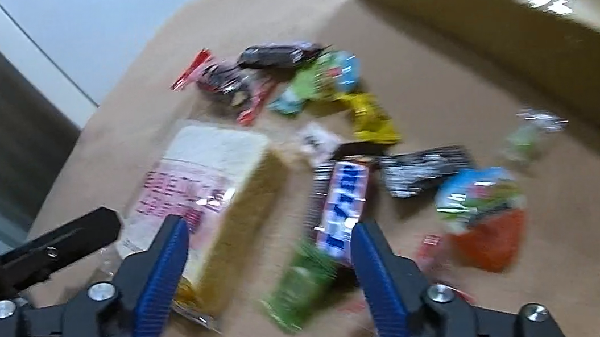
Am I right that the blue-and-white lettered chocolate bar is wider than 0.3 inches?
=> yes
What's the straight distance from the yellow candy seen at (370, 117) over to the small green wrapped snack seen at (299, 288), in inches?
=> 4
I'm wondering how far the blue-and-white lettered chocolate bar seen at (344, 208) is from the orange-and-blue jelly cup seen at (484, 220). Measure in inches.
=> 3
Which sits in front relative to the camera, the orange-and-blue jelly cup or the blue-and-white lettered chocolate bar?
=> orange-and-blue jelly cup
